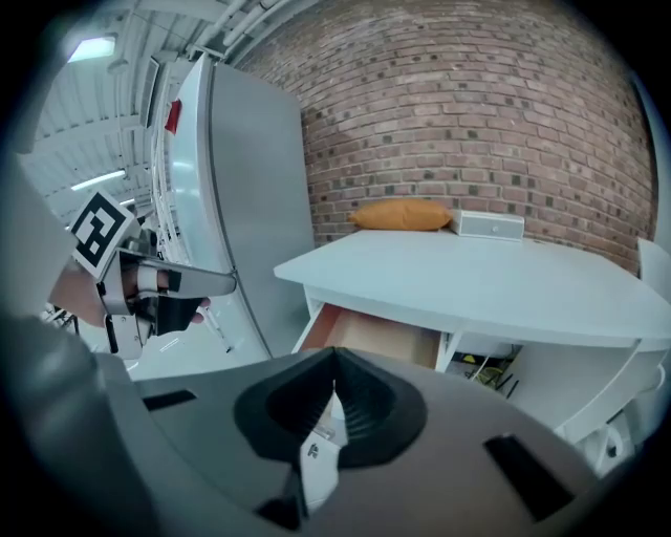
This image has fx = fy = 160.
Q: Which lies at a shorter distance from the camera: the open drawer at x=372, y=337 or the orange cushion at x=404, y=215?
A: the open drawer
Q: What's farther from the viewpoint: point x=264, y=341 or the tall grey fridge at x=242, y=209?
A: point x=264, y=341
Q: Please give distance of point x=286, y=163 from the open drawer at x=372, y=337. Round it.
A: 31in
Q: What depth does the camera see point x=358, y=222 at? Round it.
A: 25in
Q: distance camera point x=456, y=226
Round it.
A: 19in
